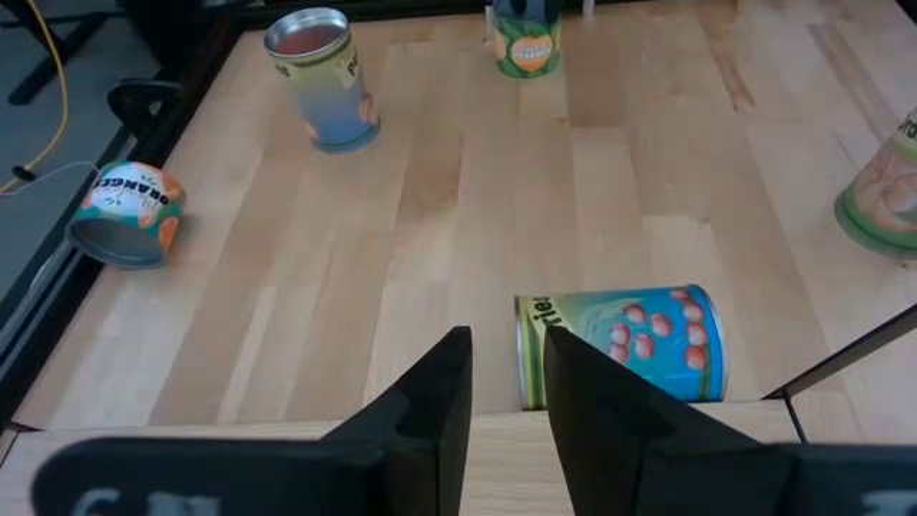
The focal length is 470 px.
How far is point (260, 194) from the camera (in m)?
0.404
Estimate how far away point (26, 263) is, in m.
1.586
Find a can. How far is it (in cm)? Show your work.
Pixel: (310, 45)
Edge pixels: (296, 94), (358, 63)
Size in the image = sqrt((358 - 296)^2 + (94 - 63)^2) = 69 px
True size: about 5.5 cm
Depth = focal length * true size / size in the image = 470 * 5.5 / 69 = 37.5 cm
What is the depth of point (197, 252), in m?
0.373
